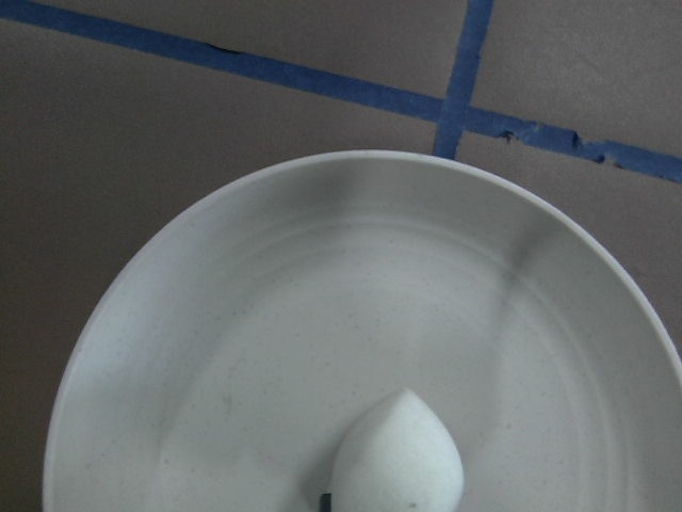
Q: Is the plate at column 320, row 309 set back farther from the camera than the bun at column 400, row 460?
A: yes
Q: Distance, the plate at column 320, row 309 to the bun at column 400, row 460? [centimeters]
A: 5.9 cm
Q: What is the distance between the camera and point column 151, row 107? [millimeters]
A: 199 mm
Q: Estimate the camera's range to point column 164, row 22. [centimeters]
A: 20.4 cm
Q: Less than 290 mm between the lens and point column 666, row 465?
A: yes
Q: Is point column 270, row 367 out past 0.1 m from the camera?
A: yes
